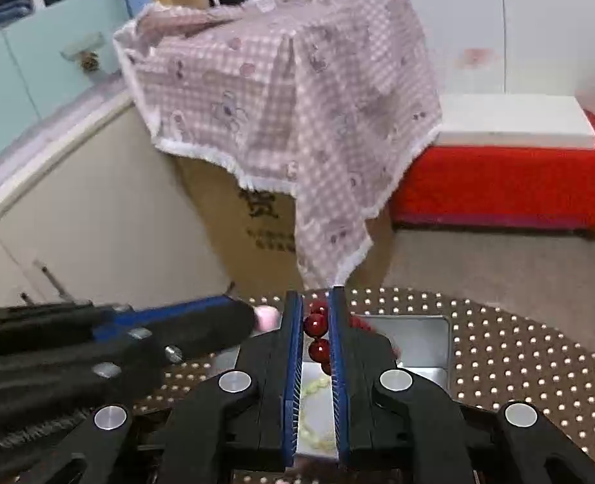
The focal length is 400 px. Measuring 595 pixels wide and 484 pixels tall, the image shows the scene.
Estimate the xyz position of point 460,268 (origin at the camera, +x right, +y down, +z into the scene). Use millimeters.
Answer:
(522, 90, 1207)

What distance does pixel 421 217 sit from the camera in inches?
50.86

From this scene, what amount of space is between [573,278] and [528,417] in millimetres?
1275

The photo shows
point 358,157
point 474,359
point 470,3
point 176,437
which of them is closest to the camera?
point 176,437

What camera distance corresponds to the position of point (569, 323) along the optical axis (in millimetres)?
937

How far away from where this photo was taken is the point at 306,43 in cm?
66.3

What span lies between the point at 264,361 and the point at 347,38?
83.2 centimetres

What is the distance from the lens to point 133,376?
0.101 meters

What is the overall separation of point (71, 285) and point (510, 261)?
1.243 meters

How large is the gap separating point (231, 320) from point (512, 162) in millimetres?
1130

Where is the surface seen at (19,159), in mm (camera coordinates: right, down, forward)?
(-611, -165, 705)

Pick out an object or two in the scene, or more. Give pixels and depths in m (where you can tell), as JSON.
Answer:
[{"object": "box", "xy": [416, 342], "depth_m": 0.219}, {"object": "red bench", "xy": [507, 174], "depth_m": 1.065}, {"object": "pink checked cloth", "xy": [294, 90], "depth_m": 0.685}, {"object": "dark red bead bracelet", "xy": [318, 329]}]

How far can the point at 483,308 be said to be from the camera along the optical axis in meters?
0.293

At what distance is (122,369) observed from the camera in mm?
99

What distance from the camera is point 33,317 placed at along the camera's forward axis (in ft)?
0.433

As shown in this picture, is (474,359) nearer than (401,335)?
No

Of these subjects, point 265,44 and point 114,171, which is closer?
point 265,44

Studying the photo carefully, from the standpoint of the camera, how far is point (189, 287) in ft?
3.671
